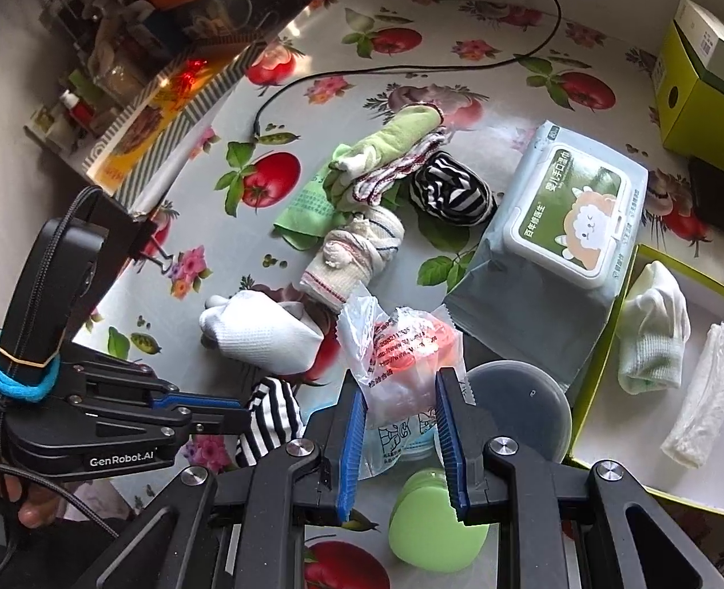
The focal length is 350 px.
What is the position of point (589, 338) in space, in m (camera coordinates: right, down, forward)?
(0.127, 0.026, 0.167)

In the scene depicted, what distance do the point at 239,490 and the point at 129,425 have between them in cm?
9.6

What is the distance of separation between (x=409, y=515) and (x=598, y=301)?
150mm

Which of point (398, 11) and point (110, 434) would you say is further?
point (398, 11)

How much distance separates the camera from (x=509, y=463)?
0.07m

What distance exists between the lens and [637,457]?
0.17 m

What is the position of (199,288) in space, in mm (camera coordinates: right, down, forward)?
(-154, -5, 309)

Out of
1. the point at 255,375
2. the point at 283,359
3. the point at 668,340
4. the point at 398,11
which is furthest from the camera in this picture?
the point at 398,11

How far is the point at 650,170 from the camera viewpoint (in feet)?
0.76

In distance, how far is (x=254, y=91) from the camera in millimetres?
374

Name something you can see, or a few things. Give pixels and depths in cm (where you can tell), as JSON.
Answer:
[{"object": "crinkled plastic packet", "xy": [398, 358], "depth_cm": 11.3}, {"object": "green-rimmed box", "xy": [703, 501]}]

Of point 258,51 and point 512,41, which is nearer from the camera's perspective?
point 512,41

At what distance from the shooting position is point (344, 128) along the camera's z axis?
1.078 feet

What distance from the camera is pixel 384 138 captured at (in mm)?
236

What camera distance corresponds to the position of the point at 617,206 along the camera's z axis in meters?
0.17

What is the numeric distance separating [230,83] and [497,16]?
39.9 centimetres

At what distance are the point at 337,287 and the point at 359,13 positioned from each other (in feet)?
1.37

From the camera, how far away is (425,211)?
273 mm
